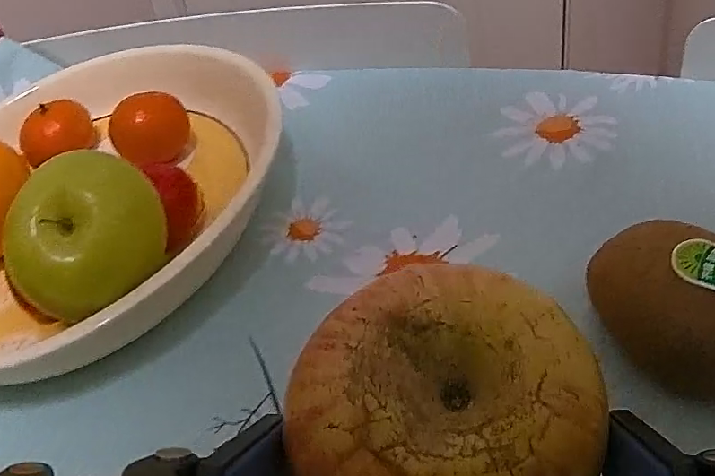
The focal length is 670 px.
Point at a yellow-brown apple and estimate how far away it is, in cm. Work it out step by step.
Position in the image: (444, 430)
Edges: (284, 413), (607, 426)
Span in the image = √((607 − 284)² + (426 − 413)²) = 323 px
True span ≈ 6.4 cm
Depth = focal length × true span / span in the image = 670 × 6.4 / 323 = 13.3 cm
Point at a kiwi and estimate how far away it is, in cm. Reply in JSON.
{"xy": [703, 341], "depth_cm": 16.9}
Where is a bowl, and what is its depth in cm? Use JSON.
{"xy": [224, 90], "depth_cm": 28.5}
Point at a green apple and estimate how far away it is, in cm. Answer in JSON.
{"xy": [85, 229], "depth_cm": 17.3}
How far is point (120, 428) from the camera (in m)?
0.19
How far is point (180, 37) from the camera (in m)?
0.32
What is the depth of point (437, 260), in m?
0.24
